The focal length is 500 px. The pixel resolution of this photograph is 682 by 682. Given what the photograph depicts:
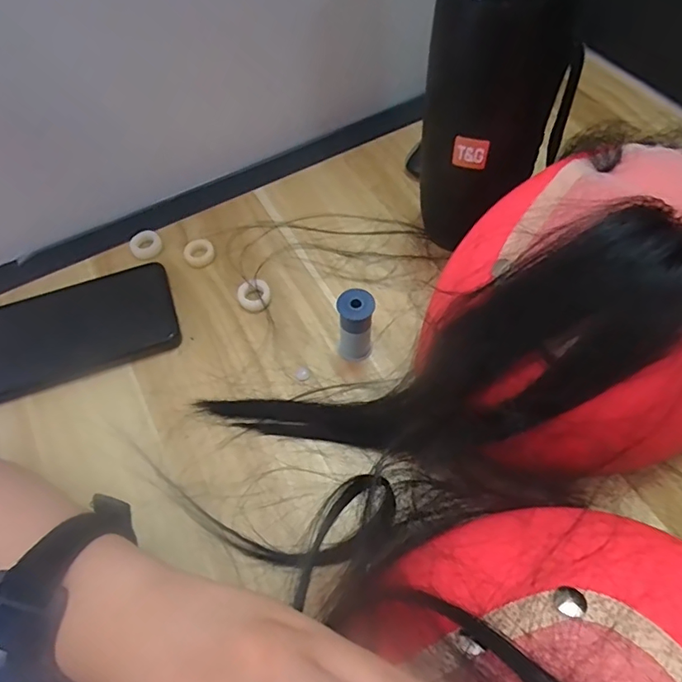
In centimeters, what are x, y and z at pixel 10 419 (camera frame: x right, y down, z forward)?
(-21.3, 5.0, 31.0)

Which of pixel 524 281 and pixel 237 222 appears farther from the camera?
pixel 237 222

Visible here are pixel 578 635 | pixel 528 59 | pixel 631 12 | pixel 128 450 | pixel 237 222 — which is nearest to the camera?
pixel 578 635

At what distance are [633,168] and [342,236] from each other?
0.199 meters

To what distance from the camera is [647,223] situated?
0.213m

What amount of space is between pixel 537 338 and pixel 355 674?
0.489 ft

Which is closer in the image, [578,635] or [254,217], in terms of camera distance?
[578,635]

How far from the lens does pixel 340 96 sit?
0.435 metres

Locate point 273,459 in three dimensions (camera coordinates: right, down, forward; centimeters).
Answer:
(-4.0, 7.1, 29.4)

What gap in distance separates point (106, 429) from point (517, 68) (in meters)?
0.307

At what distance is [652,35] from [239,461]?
1.961ft

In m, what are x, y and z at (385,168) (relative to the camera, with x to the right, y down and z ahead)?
(0.036, -0.141, 0.416)

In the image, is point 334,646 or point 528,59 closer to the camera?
point 334,646

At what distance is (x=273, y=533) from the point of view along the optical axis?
0.894 ft

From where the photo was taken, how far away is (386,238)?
0.383 meters

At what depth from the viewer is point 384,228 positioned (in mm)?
390

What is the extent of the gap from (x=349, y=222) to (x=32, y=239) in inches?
9.55

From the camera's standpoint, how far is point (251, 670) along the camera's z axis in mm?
136

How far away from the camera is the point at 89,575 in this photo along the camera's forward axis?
193mm

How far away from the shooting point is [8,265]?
1.272 ft

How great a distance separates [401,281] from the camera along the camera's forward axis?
0.361 meters

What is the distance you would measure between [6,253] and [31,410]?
139 mm

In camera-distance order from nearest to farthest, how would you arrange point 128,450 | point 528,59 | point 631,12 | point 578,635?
point 578,635 < point 528,59 < point 128,450 < point 631,12
